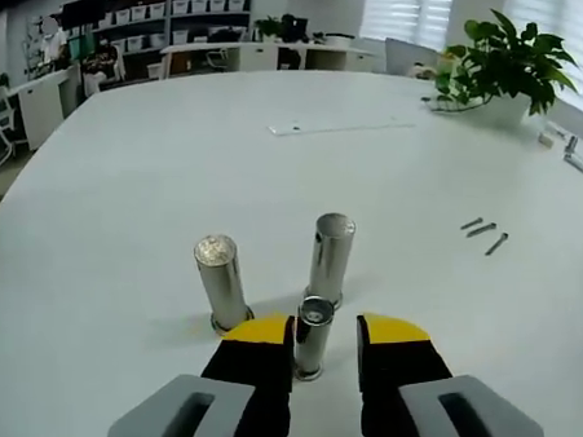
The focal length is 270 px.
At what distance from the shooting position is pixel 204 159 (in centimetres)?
31.6

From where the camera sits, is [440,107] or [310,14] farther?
[310,14]

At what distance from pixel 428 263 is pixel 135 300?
0.222 metres

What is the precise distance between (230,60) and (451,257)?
3244 millimetres

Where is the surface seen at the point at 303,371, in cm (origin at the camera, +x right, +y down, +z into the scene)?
(0.4, 8.1, 12.8)

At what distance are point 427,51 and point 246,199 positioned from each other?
1744 mm

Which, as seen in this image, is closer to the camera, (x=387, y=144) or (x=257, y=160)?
(x=257, y=160)

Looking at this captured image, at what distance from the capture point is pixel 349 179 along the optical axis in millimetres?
297

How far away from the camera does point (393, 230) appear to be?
23.1cm

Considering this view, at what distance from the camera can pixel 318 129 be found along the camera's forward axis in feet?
1.340

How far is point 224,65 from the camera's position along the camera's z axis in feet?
11.428

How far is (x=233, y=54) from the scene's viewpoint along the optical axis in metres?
2.573

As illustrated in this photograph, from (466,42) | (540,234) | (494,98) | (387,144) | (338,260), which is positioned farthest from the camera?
(466,42)

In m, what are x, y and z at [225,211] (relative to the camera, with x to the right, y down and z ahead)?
(-0.059, -0.006, 0.242)

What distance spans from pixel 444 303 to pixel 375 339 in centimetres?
12.0

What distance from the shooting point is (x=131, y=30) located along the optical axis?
322.9 cm

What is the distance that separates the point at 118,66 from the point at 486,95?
4.477m

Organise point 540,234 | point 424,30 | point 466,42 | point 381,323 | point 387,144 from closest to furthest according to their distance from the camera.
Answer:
1. point 381,323
2. point 540,234
3. point 387,144
4. point 466,42
5. point 424,30

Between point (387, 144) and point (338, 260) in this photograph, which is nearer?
point (338, 260)

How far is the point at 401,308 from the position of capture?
16.8 centimetres

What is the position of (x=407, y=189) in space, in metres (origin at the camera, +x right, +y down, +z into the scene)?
(0.131, -0.032, 0.288)

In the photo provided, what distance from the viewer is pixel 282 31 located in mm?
2686

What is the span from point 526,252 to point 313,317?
10.10 inches
